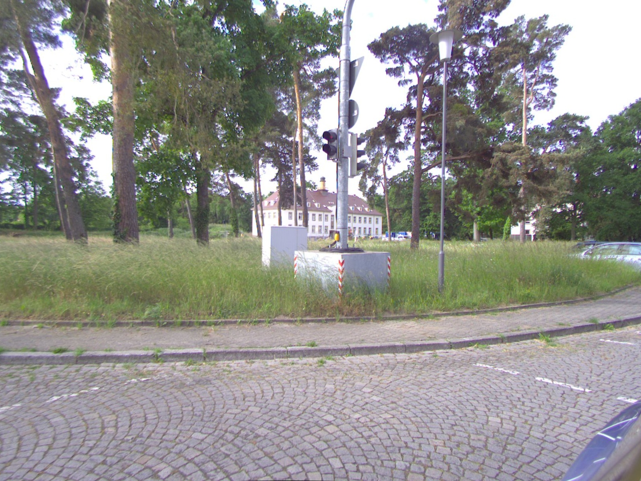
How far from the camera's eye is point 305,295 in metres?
7.05

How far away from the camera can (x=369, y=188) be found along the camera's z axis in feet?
241

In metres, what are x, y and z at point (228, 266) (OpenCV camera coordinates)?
(-1.84, 0.49, 7.75)

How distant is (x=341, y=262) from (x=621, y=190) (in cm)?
8616

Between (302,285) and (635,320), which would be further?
(635,320)

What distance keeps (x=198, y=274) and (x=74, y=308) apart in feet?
6.79

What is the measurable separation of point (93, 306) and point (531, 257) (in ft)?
33.7

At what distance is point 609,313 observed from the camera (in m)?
8.29

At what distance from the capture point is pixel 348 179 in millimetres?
8240

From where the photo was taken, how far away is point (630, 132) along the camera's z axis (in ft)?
243

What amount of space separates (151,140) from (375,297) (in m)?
6.06

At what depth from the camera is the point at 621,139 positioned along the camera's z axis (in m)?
77.3

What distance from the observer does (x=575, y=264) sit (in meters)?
10.7

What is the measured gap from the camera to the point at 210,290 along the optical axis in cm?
702

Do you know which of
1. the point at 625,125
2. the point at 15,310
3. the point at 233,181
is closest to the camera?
the point at 15,310

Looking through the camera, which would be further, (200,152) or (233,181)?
(233,181)

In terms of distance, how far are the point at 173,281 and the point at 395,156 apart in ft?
234

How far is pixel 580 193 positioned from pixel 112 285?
75.7 m

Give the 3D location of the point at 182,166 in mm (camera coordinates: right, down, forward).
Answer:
(-6226, -3224, 17423)

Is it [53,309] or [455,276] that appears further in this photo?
[455,276]

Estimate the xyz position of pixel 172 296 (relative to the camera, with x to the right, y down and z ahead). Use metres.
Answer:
(-2.59, 0.94, 6.78)

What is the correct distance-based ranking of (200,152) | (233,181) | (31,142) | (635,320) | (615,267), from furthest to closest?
(233,181), (31,142), (615,267), (200,152), (635,320)

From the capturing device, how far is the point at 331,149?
26.0 feet
